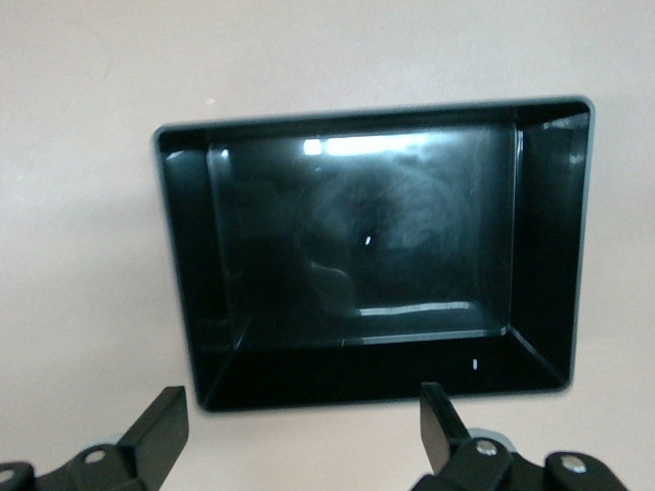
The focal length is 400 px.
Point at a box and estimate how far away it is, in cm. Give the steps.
Location: (541, 256)
Endpoints: (176, 268), (580, 243)
Span in the image = √((580 - 176)² + (268 - 243)²) = 405 px
Physical span ≈ 32.4 cm
Depth = focal length · physical span / span in the image = 400 · 32.4 / 405 = 32.0 cm
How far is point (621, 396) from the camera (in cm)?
44.0
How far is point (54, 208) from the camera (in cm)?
39.3
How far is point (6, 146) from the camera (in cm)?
38.0
